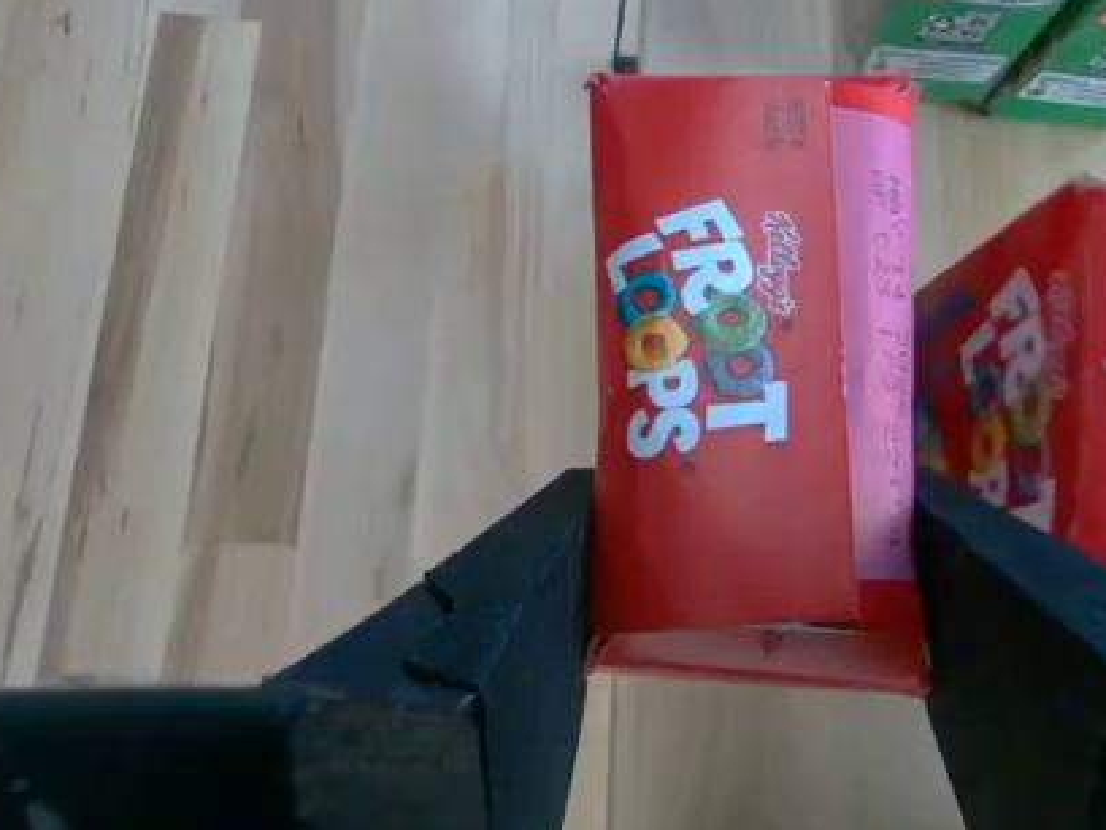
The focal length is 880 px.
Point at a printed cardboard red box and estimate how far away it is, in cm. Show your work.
Pixel: (750, 166)
Edges: (755, 78), (758, 679)
Size in pixels = sqrt((758 - 755)^2 + (679 - 78)^2) = 601 px
Real size ≈ 6.9 cm
Depth = focal length * real size / size in pixels = 880 * 6.9 / 601 = 10.1 cm
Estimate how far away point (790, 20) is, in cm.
26.0
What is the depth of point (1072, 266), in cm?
12.3
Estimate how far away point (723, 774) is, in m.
0.21
